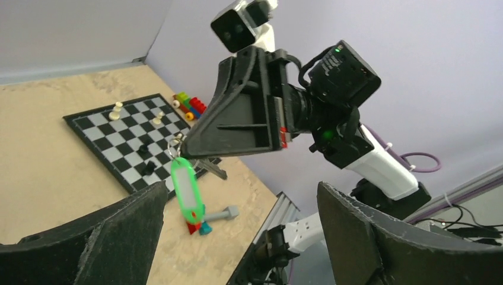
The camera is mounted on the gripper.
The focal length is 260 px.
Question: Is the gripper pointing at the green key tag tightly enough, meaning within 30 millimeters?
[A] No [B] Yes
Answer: [A]

